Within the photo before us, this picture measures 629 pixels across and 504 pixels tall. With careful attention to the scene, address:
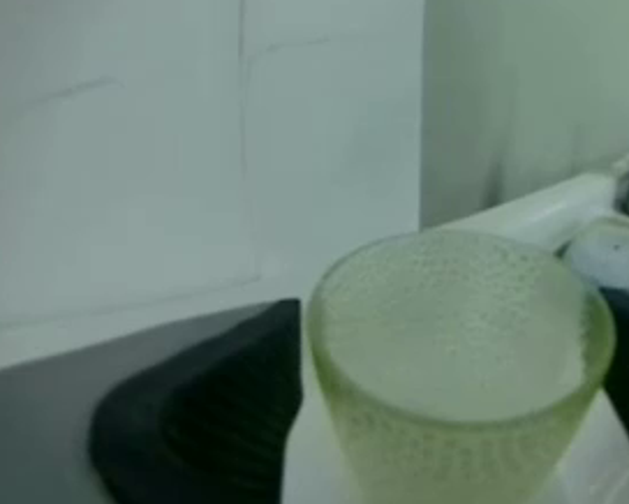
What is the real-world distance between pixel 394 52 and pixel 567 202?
8.70 inches

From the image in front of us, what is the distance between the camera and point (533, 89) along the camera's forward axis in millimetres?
353

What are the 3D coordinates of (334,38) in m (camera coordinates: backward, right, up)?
(-0.168, 0.005, 0.114)

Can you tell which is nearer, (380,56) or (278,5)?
(278,5)

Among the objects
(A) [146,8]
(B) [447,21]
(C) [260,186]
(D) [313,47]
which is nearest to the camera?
(A) [146,8]

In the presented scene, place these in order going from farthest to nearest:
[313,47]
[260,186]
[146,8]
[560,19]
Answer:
1. [560,19]
2. [260,186]
3. [313,47]
4. [146,8]

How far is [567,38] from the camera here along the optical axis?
1.119 ft

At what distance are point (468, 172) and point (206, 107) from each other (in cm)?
30.1

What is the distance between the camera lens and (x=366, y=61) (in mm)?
179

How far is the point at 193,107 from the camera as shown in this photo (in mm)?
165

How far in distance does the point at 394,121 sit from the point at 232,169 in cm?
10.1

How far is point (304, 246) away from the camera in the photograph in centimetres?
22.0

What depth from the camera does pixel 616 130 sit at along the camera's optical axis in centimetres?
47.4

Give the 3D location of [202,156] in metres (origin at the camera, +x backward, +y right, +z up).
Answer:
(-0.177, -0.058, 0.045)

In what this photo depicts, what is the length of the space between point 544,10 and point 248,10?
41.5 centimetres

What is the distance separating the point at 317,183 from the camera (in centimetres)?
20.5

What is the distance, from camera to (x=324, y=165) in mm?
201

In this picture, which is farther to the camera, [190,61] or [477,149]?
[477,149]

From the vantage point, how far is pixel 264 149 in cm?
18.6

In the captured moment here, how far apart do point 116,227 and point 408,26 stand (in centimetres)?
19.7

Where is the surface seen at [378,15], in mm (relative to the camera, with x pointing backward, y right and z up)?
(-167, 30, 134)

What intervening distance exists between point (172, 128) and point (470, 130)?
30.8 centimetres

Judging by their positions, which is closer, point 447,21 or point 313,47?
point 313,47
